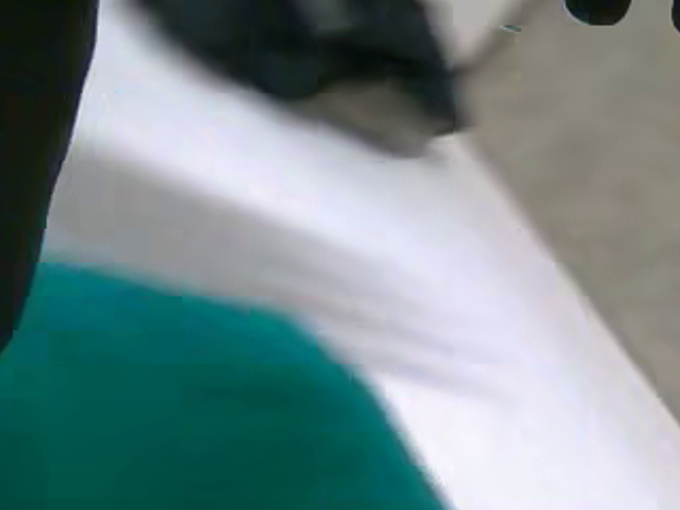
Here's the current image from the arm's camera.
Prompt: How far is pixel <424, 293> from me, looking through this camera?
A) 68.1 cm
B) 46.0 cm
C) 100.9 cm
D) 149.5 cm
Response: B

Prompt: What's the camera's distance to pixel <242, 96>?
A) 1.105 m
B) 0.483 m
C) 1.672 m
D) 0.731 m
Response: B

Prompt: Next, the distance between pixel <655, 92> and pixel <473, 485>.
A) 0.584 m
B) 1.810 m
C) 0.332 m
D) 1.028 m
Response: A

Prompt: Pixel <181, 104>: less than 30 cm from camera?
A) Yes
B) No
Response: B

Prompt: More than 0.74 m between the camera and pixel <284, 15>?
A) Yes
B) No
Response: B

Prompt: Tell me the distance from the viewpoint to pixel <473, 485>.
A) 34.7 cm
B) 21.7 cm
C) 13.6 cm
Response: A

